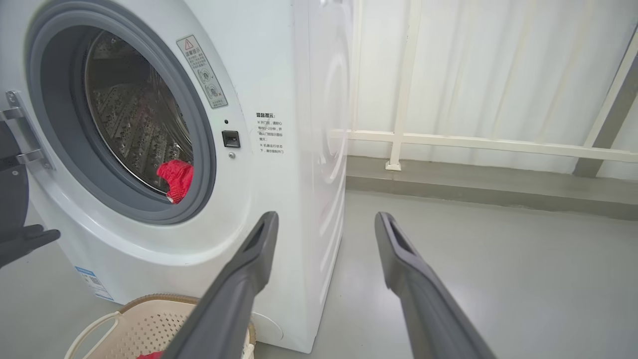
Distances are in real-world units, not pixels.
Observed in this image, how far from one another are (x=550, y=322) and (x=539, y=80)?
0.89m

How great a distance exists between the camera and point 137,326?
0.46 meters

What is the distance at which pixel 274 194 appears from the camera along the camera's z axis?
30.8 centimetres

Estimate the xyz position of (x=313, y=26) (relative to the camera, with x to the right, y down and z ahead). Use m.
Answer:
(-0.003, -0.166, 0.263)

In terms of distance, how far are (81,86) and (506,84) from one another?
1291 mm

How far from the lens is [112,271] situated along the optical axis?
50.5 cm

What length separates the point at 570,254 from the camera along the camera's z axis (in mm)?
706

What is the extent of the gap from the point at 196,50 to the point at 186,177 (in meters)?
0.23

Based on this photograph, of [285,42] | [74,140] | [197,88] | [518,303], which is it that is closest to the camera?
[285,42]

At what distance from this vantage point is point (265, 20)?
0.22 metres

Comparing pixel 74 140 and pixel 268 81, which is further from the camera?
pixel 74 140

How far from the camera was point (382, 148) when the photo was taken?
1.19 m

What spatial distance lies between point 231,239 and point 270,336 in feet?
0.77

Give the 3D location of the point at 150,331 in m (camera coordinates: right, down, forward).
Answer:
(-0.336, 0.313, 0.475)

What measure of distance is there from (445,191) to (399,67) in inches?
21.98

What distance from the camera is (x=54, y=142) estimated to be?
389 millimetres

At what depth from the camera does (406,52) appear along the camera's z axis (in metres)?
0.91

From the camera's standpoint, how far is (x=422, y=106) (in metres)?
1.05

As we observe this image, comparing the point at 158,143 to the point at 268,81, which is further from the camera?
the point at 158,143

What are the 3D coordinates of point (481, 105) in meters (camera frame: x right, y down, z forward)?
(0.692, -0.299, 0.996)

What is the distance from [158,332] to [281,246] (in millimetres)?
378

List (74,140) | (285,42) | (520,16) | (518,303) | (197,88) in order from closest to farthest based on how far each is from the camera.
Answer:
(285,42)
(197,88)
(74,140)
(518,303)
(520,16)

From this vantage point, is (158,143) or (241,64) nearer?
(241,64)
